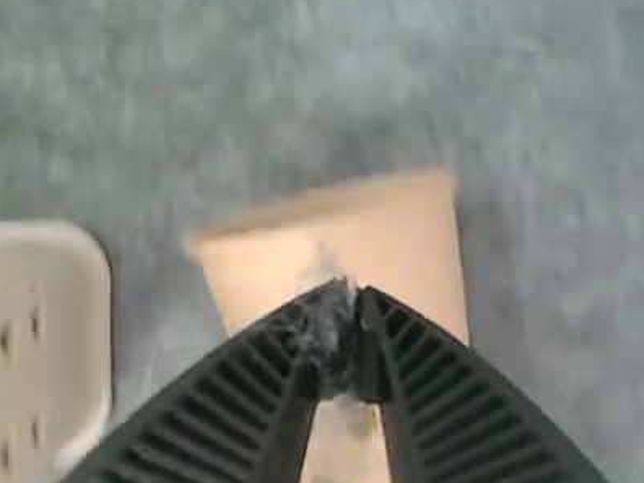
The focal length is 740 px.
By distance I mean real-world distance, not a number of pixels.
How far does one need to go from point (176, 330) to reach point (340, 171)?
7.5cm

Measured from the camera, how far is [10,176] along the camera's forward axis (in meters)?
0.252

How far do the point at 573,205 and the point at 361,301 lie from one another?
13.3cm

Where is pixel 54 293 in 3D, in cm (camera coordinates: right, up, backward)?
(-7.3, -1.4, -21.2)

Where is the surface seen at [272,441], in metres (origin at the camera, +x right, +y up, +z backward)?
(-0.006, -0.026, -0.100)

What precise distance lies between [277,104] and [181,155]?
3.6 cm

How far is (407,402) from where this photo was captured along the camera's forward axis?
105mm

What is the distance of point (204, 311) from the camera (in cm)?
24.9

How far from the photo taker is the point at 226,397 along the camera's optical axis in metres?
0.106

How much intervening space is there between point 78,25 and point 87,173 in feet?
0.161

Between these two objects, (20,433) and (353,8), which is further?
(353,8)

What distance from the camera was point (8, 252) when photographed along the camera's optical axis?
0.191 metres

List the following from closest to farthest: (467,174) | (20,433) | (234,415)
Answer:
1. (234,415)
2. (20,433)
3. (467,174)

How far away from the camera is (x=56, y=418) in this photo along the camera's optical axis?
0.209 metres

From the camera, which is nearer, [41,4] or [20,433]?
[20,433]

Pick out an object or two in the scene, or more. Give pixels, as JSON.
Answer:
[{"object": "loose cup", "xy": [355, 243]}]

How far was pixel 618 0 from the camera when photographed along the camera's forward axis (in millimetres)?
233

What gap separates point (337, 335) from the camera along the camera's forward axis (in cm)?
12.2
